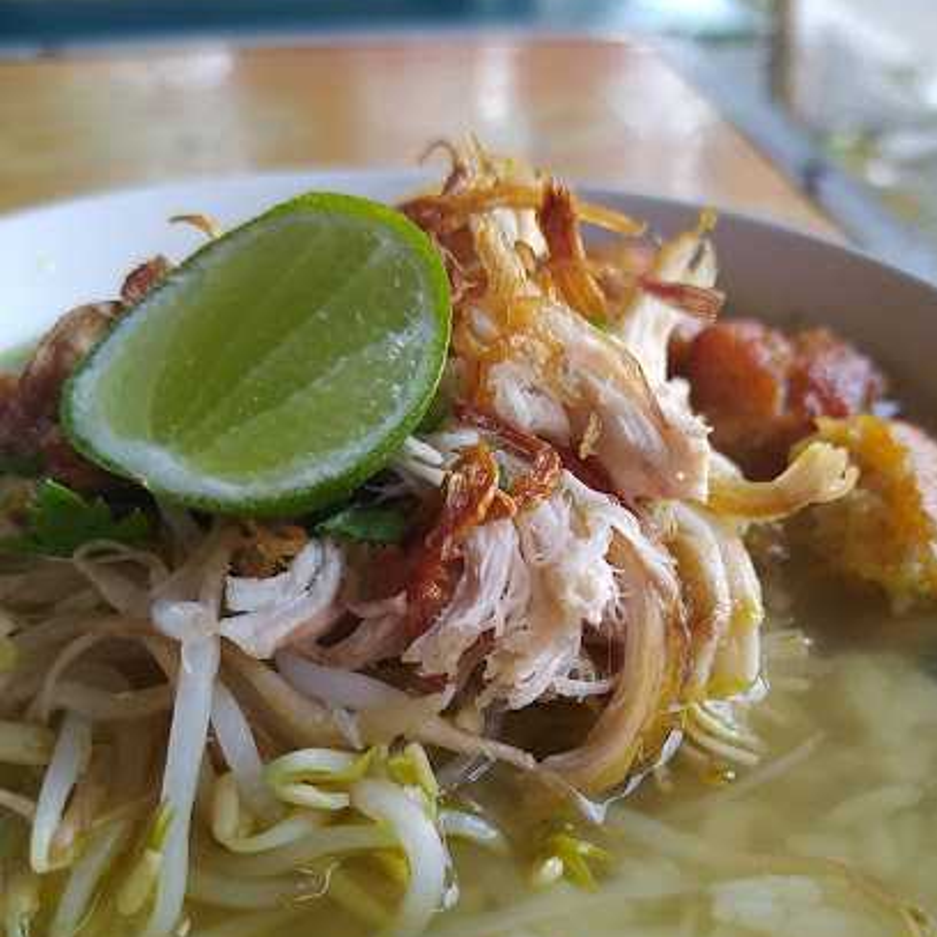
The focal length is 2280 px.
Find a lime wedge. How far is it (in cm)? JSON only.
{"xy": [269, 359], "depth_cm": 25.3}
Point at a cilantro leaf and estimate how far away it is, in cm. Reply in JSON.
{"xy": [366, 524], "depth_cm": 25.4}
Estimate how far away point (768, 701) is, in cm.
28.3
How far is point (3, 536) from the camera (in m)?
0.265
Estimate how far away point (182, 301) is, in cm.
25.7
